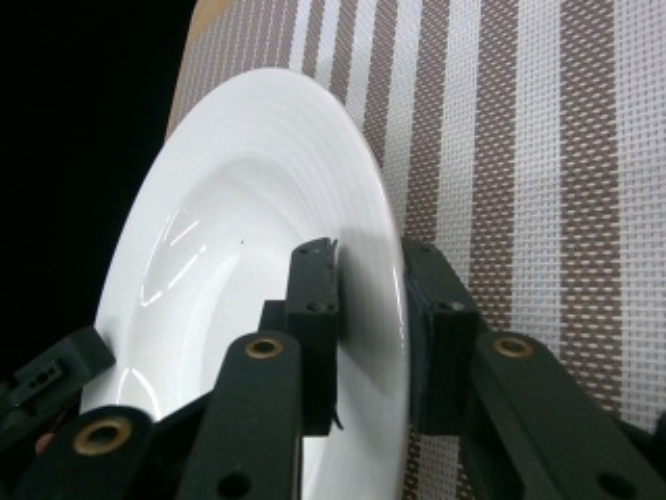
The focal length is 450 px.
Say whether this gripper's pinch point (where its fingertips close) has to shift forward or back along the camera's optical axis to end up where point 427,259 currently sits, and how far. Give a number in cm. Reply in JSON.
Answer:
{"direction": "back", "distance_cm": 2.2}

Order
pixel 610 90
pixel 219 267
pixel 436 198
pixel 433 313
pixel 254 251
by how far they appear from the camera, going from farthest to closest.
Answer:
pixel 219 267, pixel 254 251, pixel 436 198, pixel 610 90, pixel 433 313

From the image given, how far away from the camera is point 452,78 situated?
0.135m

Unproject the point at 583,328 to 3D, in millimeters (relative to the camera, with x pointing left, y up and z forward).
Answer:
(-51, -16, 93)

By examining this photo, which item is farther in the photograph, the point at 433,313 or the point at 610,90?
the point at 610,90

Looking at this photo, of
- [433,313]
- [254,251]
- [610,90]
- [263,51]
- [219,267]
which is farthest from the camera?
[263,51]

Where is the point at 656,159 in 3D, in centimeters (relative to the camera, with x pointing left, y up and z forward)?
(-6.4, 1.8, 9.0)

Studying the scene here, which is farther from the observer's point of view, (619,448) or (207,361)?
(207,361)

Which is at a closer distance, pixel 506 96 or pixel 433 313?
pixel 433 313

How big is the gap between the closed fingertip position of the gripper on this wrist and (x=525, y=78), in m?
0.066

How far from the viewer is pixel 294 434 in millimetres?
52

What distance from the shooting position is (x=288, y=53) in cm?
21.7

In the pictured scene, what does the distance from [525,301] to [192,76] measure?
0.295 meters

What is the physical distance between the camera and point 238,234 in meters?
0.190

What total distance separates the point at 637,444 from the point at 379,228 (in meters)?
0.049

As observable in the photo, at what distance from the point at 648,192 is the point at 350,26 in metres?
0.133

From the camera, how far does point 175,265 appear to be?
0.213 m

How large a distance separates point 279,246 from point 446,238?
0.216 feet

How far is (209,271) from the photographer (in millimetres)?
205

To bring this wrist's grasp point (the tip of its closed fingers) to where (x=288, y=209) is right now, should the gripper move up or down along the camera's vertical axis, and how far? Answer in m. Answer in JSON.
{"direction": "up", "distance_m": 0.020}

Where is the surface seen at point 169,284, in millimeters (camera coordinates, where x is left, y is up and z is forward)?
(78, -16, 215)

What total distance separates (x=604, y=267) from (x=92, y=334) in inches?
8.62

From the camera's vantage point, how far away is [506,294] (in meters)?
0.108

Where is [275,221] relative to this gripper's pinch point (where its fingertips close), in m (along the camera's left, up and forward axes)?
(0.028, 0.017, 0.056)

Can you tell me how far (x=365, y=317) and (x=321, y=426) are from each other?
0.068 ft

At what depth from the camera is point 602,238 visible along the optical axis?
0.094 meters

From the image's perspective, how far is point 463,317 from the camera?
0.072 metres
